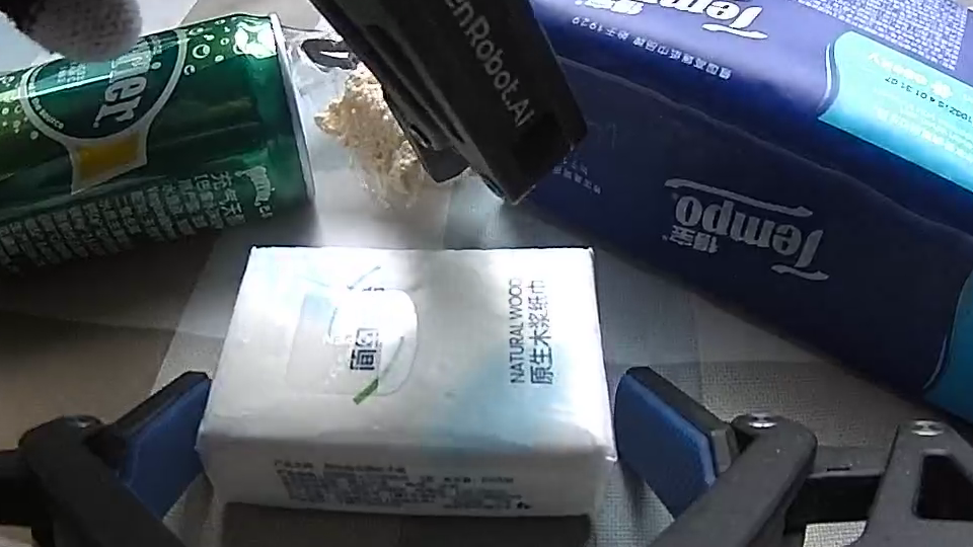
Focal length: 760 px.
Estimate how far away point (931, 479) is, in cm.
7.3
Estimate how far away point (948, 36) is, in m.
0.149
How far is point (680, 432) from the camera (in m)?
0.102
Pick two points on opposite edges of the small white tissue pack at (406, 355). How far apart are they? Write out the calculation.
Actual span ≈ 4.6 cm
Edge pixels: (406, 250), (406, 515)
Span in pixels = 515 - 250 = 265 px
